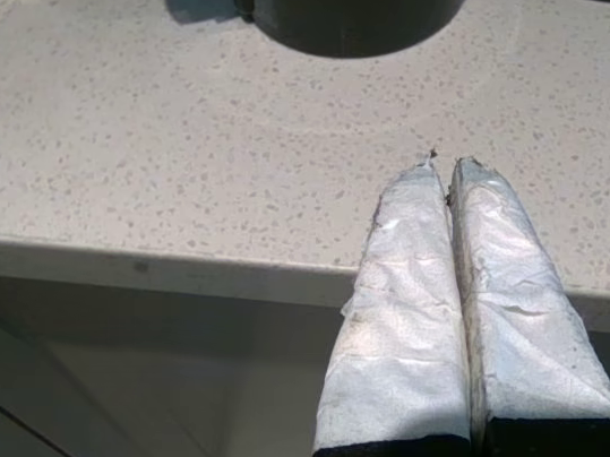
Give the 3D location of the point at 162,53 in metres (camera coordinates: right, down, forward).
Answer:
(-0.082, -0.102, 0.441)

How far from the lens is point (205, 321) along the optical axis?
0.470 m

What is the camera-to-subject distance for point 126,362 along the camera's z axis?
0.574 metres

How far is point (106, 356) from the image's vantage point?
0.569 meters

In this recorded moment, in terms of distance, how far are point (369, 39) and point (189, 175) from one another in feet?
0.406

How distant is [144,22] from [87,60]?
0.042 m

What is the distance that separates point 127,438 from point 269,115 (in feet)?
1.656

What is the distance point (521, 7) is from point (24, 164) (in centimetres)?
29.4

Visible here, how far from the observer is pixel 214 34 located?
44.6 cm

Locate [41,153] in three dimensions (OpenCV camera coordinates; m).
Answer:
(-0.139, -0.040, 0.410)

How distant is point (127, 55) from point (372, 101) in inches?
5.94

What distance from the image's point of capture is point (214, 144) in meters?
0.397

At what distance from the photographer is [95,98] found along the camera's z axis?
0.427 meters

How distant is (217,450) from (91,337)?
312 mm

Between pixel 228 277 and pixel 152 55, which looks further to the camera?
pixel 152 55

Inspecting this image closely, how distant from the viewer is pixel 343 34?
40.4 centimetres

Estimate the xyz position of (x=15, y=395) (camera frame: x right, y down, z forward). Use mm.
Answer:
(-212, 124, 567)

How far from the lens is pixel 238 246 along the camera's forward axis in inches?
14.14

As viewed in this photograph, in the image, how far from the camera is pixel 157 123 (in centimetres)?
41.0

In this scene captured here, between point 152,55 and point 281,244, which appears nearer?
point 281,244
